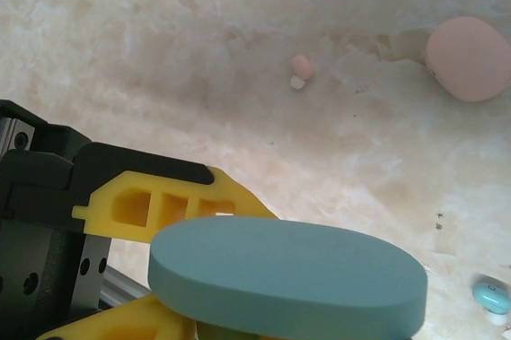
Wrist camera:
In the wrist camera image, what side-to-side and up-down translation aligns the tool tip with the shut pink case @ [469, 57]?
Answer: 163mm to the right, 37mm up
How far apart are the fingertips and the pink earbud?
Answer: 239mm
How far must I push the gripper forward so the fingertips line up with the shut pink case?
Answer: 170mm
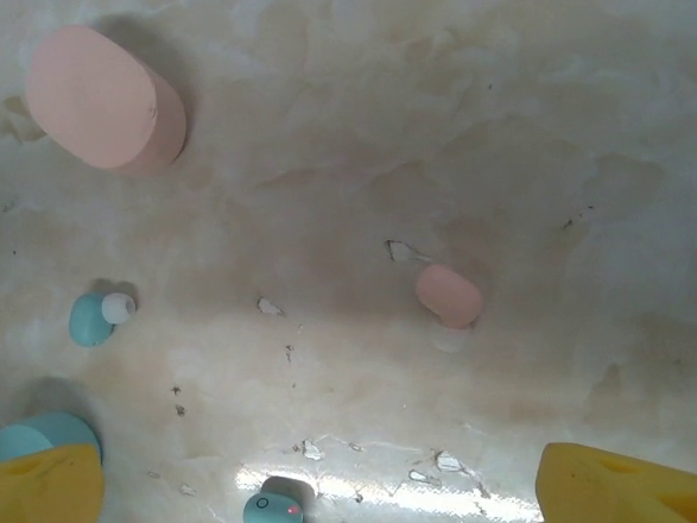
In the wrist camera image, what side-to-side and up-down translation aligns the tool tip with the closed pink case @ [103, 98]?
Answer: 73mm to the left, 63mm up
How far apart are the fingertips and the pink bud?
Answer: 73mm
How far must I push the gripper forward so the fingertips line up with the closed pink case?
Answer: 102mm
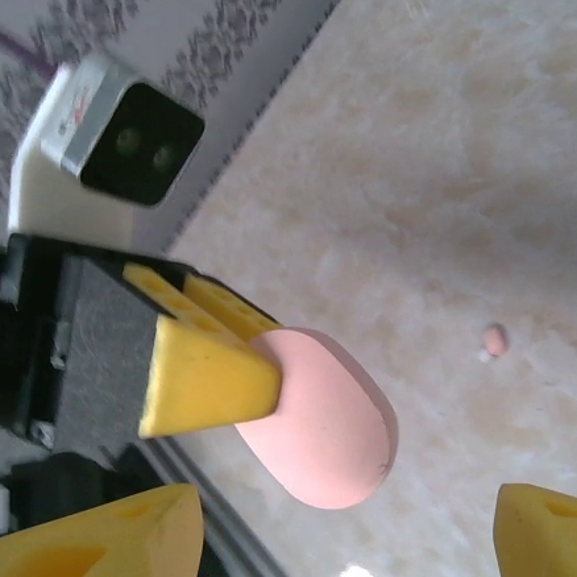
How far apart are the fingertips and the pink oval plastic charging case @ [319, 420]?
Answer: 59mm
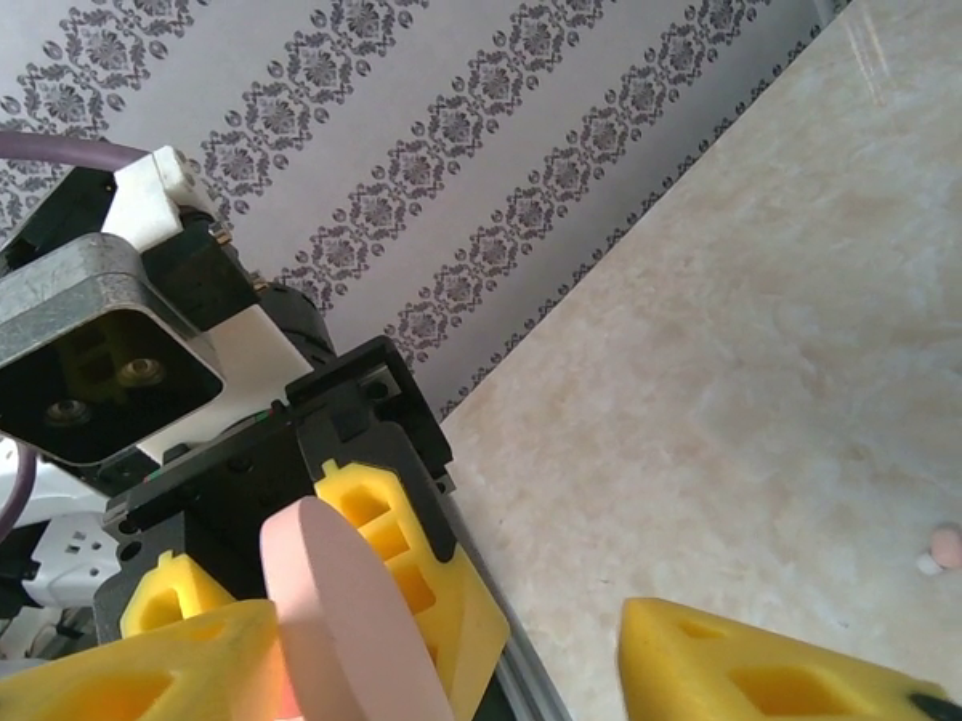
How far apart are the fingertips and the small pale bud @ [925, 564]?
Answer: 374mm
